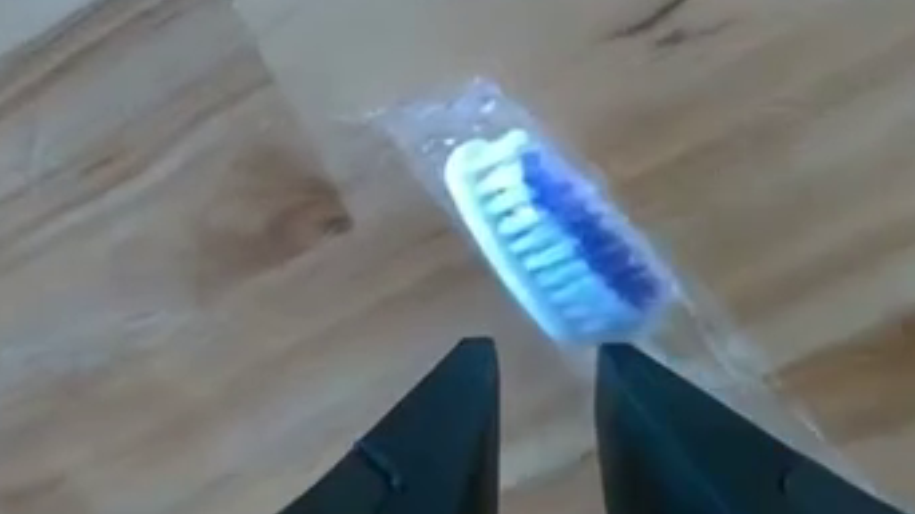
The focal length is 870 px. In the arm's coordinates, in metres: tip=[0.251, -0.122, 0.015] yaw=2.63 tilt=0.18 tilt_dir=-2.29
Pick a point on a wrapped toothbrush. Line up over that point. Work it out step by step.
Wrapped toothbrush: at (552, 247)
Where the gripper would land: (523, 346)
Offset right in the image ≈ 0.002 m
Offset up in the image ≈ 0.016 m
Image right, in the arm's axes = (cos(yaw), sin(yaw)) = (cos(2.63), sin(2.63)) = (-0.872, 0.490)
Image up, in the arm's axes = (-sin(yaw), cos(yaw)) = (-0.490, -0.872)
Move = offset right × image right + offset up × image up = 0.002 × (-0.872, 0.490) + 0.016 × (-0.490, -0.872) = (-0.010, -0.013) m
New position = tip + move = (0.251, -0.122) + (-0.010, -0.013) = (0.241, -0.135) m
Length of the move = √((-0.010)² + (-0.013)²) = 0.016 m
Lined up already (within 0.02 m)? 0.016 < 0.02, so yes
